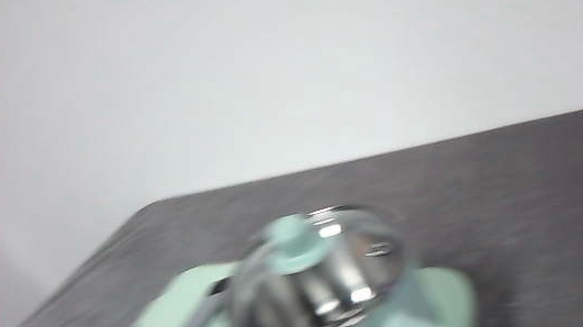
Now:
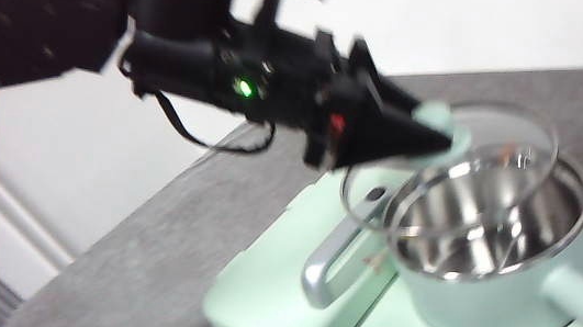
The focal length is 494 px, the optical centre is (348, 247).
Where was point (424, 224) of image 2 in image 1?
[268, 304]
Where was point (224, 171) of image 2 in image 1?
[75, 307]
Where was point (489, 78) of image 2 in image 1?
[326, 170]
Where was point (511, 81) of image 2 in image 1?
[345, 170]
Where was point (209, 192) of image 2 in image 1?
out of view
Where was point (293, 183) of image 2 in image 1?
[150, 302]
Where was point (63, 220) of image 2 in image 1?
out of view
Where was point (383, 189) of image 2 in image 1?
[228, 281]
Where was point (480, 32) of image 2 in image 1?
[308, 132]
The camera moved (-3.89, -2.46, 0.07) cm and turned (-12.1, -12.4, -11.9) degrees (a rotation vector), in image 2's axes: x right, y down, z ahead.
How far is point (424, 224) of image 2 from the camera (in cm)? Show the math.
Match in image 1: (268, 304)
Lens distortion: small
Corrected for the turn = (268, 304) rotated by (12.1, 12.4, 11.9) degrees = (376, 193)
Shift in x = 376 - 424 = -48 px
Pixels from centre = 376 - 348 = 28 px
Depth = (focal length * move right - pixels from centre * move ahead) / shift = (494 * (-3.89) - 28 * 0.07) / (-48) = (-1921.66 - 1.96) / (-48) = -1923.62 / (-48) = 40.1 cm
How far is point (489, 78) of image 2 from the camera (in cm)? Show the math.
Match in image 1: (326, 170)
Lens distortion: small
Corrected for the turn = (326, 170) rotated by (12.1, 12.4, 11.9) degrees = (465, 64)
Shift in x = 465 - 489 = -24 px
Pixels from centre = 465 - 348 = 117 px
Depth = (focal length * move right - pixels from centre * move ahead) / shift = (494 * (-3.89) - 117 * 0.07) / (-24) = (-1921.66 - 8.19) / (-24) = -1929.85 / (-24) = 80.4 cm
